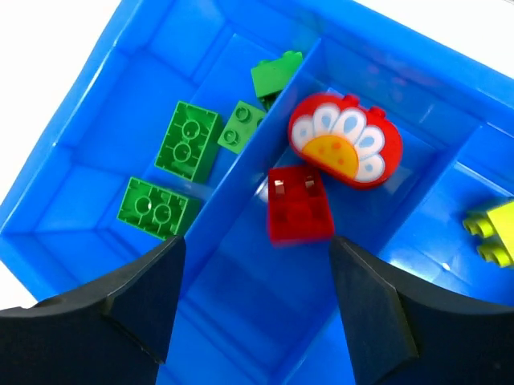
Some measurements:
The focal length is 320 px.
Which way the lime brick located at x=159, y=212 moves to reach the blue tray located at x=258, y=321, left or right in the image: right.
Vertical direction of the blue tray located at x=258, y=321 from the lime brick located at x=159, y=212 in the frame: down
